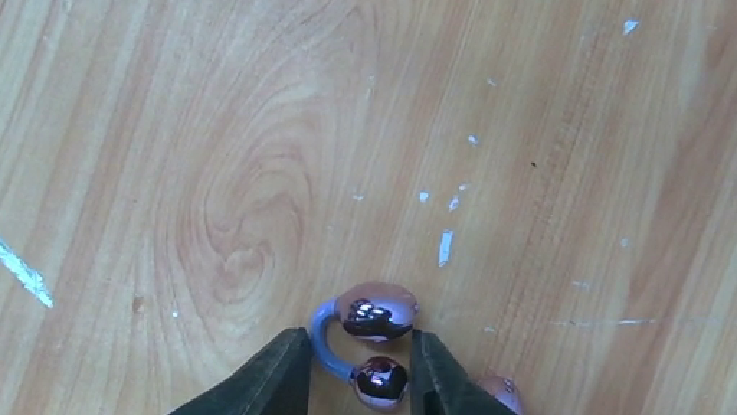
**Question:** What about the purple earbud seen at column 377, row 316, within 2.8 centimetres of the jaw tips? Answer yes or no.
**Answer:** yes

